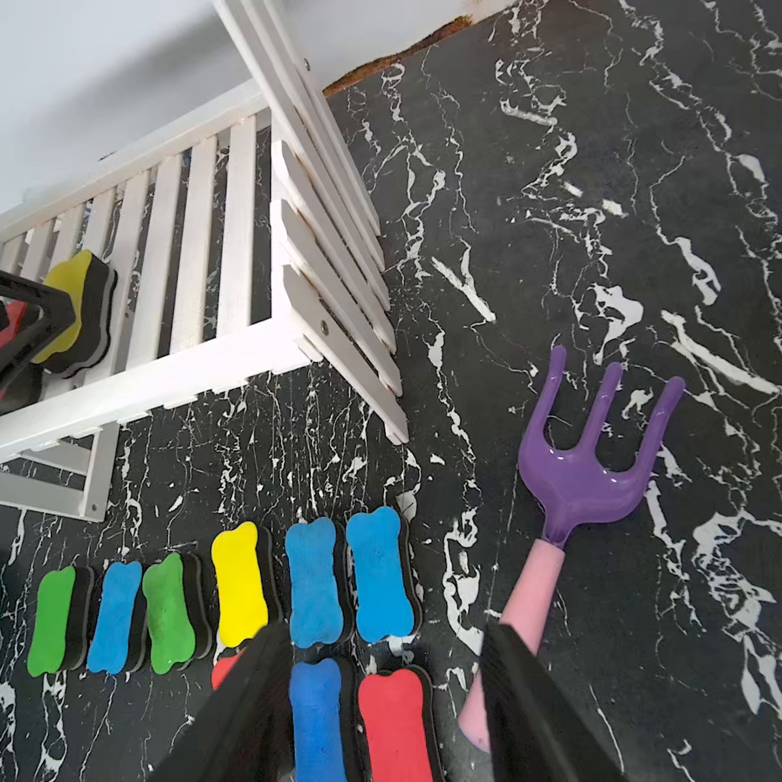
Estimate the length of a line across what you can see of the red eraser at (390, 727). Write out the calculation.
Physical span ≈ 3.7 cm
Edge pixels: (365, 730), (432, 723)
Apparent span = √((432 − 365)² + (730 − 723)²) = 67 px
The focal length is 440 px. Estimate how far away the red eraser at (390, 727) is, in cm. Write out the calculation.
Distance = focal length × physical span ÷ apparent span = 440 × 3.7 ÷ 67 = 24.3 cm
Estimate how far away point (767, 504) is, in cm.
23.1
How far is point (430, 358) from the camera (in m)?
0.333
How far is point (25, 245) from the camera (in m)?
0.354
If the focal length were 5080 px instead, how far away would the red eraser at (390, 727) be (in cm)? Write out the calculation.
Distance = focal length × physical span ÷ apparent span = 5080 × 3.7 ÷ 67 = 280.5 cm
